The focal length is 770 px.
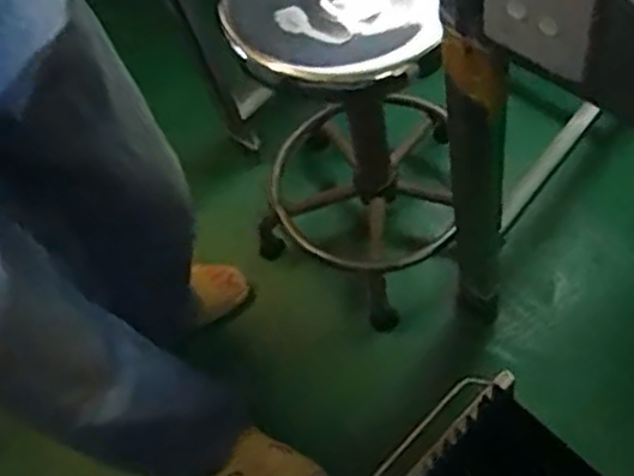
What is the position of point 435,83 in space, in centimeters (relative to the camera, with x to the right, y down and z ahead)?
(18.1, -23.3, 113.0)

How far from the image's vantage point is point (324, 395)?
1199mm

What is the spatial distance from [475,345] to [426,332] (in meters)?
0.079

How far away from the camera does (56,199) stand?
705 millimetres

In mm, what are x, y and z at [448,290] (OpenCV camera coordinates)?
(205, 80, 1169)

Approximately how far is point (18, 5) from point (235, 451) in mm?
645

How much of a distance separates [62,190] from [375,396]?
0.639m

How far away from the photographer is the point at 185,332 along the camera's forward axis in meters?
1.000

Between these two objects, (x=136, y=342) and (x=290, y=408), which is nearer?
(x=136, y=342)

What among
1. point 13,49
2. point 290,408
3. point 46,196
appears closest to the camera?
point 13,49

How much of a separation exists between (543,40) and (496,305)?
2.223 feet

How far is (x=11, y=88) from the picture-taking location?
0.614 m

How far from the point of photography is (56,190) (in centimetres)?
69.8

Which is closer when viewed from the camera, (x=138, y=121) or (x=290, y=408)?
(x=138, y=121)

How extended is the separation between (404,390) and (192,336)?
0.351 metres

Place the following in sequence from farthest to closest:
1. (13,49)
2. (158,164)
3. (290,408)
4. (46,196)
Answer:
(290,408), (158,164), (46,196), (13,49)

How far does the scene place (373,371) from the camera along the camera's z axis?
119.7 centimetres

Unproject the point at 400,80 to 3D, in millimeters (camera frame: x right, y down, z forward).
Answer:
(92, -169, 814)

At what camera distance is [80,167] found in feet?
2.321

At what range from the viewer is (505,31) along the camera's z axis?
54.4 centimetres

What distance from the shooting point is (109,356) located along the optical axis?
78.5 centimetres

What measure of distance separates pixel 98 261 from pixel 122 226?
0.135 ft
